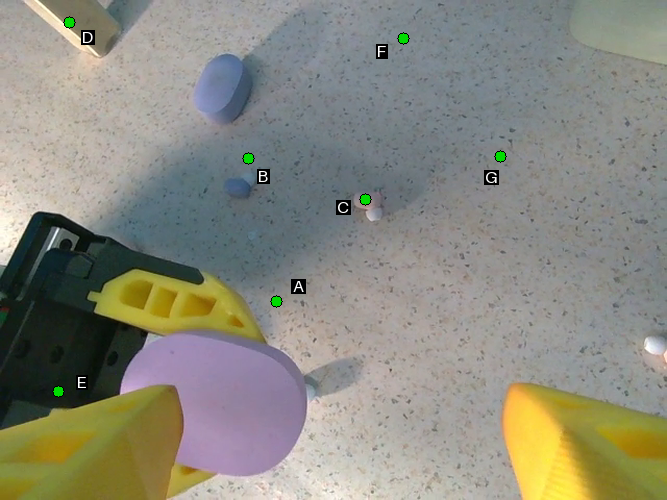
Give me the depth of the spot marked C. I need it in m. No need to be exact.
0.31 m

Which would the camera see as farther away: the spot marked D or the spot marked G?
the spot marked D

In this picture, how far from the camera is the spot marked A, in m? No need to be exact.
0.32 m

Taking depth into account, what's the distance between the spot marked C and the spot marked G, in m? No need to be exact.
0.11 m

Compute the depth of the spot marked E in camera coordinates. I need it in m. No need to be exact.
0.16 m

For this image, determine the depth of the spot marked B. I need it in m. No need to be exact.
0.36 m

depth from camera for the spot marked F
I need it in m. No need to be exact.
0.35 m

